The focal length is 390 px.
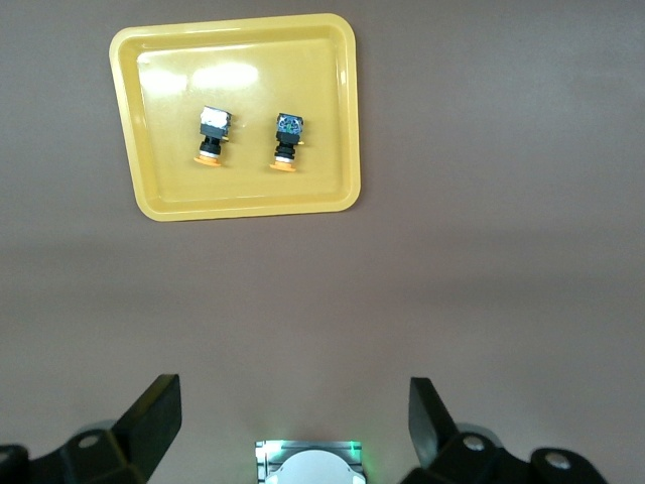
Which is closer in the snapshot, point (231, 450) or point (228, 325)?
point (228, 325)

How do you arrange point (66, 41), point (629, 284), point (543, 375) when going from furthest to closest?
point (543, 375) → point (629, 284) → point (66, 41)

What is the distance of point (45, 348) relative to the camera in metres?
0.68

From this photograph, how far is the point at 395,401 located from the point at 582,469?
64.8 centimetres

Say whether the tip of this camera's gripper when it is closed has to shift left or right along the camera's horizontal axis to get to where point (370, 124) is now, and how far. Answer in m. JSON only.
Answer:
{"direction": "right", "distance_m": 0.077}

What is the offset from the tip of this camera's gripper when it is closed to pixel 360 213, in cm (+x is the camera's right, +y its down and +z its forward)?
(6.5, -10.7, 44.2)

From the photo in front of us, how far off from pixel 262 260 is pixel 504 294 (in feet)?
1.31

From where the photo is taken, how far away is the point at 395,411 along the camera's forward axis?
70.2 centimetres

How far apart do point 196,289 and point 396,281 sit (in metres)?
0.33

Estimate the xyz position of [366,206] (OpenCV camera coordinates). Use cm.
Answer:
(6.4, -5.8, 60.3)

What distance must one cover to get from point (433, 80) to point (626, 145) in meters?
0.30

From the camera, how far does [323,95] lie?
1.842ft

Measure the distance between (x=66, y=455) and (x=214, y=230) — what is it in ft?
1.75

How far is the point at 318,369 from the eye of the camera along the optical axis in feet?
2.23

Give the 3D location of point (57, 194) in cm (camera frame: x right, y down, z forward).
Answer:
(-41.9, -7.8, 60.6)

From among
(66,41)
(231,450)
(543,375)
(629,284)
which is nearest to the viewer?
(66,41)

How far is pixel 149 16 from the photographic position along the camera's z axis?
0.54 metres

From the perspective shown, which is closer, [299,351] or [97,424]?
[299,351]

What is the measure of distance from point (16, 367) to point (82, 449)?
0.78m

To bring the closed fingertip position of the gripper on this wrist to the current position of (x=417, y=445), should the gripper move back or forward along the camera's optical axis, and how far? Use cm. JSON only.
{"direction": "back", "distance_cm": 2.9}

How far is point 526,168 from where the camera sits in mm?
583

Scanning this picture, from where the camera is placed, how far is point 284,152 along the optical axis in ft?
1.82

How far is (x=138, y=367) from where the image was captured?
686mm

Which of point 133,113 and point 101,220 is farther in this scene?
point 101,220

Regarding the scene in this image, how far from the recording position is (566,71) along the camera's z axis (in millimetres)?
546

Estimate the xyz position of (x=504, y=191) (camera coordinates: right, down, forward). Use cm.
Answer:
(27.4, -8.0, 59.2)

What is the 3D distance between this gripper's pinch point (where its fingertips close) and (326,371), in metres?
0.54
